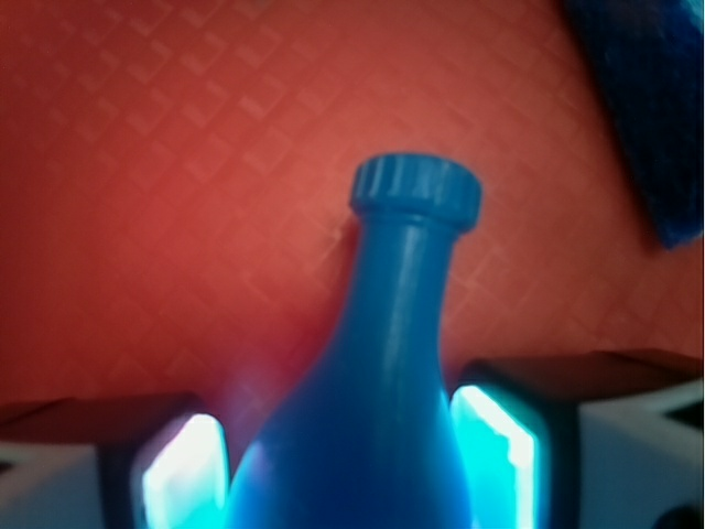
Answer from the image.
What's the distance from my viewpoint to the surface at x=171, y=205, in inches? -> 2.9 inches.
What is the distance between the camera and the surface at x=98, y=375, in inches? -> 2.8 inches.
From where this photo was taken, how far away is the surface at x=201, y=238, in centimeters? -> 7.3 centimeters.
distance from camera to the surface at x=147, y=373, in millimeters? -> 71 millimeters.
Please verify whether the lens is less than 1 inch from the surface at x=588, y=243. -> No.
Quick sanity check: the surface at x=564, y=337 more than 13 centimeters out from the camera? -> No.
